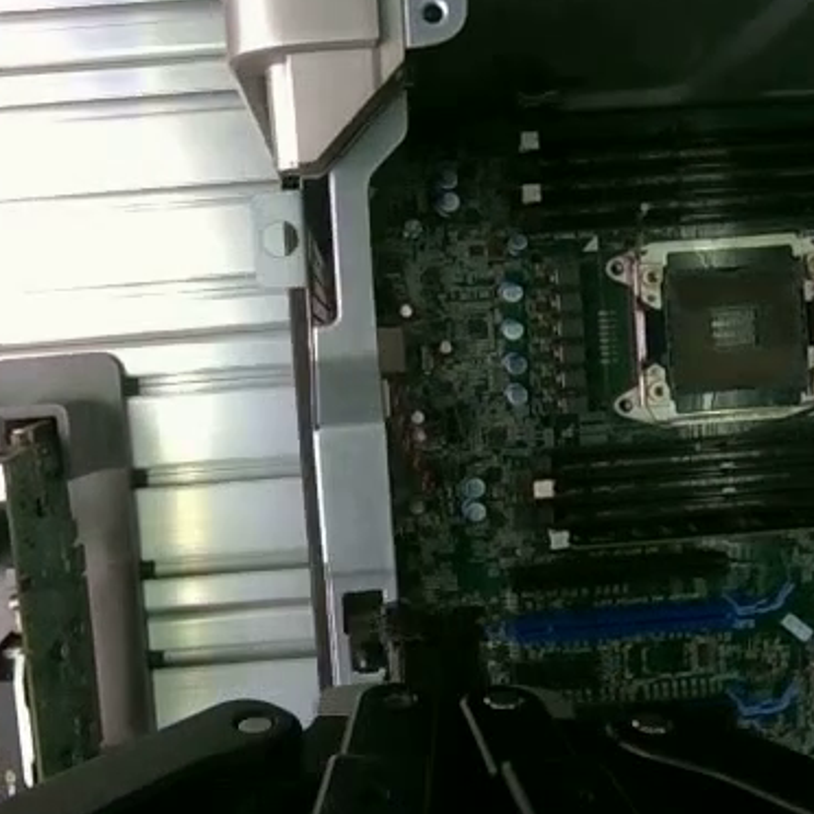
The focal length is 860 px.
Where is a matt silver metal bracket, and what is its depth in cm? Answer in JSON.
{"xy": [316, 47], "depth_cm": 20.1}
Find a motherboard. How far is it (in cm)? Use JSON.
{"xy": [729, 381], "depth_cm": 35.2}
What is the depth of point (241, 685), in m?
0.374
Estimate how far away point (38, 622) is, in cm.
29.6
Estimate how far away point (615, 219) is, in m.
0.349
